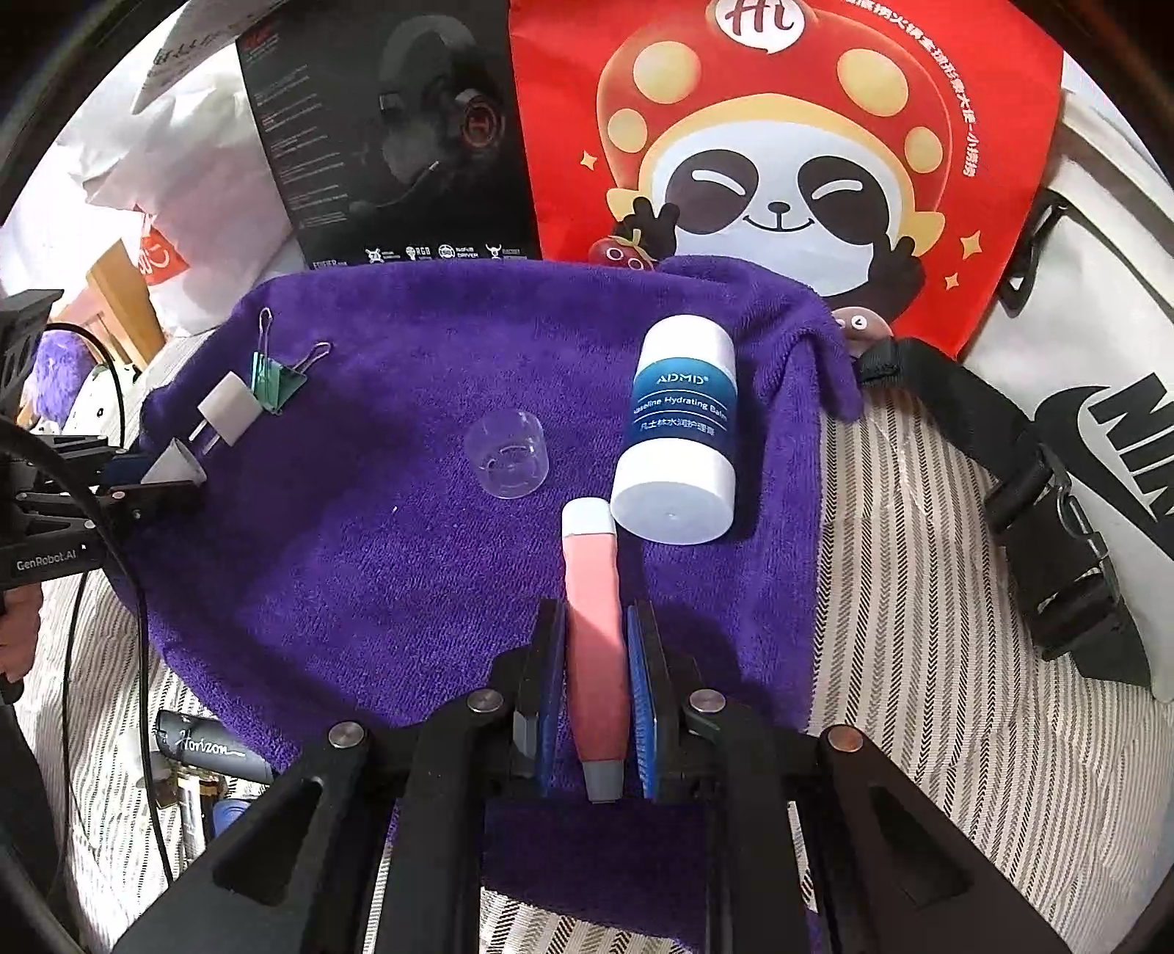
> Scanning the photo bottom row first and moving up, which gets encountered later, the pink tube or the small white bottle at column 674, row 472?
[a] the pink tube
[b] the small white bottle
b
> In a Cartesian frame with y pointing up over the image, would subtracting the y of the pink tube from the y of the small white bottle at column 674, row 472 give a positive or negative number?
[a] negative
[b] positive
b
